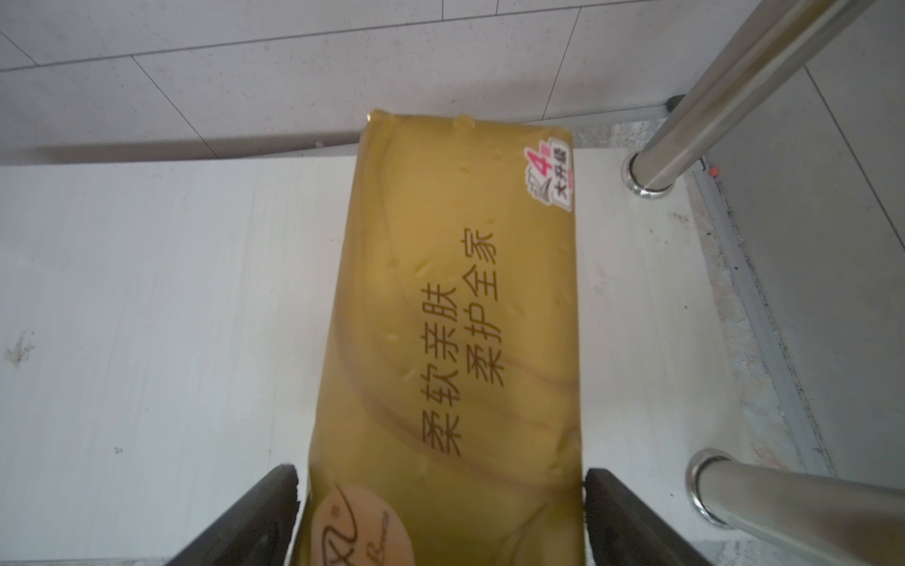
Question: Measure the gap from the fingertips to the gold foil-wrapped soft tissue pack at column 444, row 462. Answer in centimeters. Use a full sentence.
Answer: The gold foil-wrapped soft tissue pack at column 444, row 462 is located 1.9 centimeters from the end effector's fingertips.

